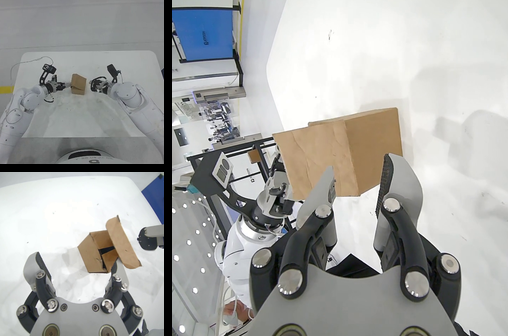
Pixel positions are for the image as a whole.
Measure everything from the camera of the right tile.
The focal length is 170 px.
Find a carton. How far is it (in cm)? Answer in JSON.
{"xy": [343, 153], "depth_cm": 16.4}
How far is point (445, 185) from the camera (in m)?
0.183
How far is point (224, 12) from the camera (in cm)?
256.6
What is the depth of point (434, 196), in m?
0.201
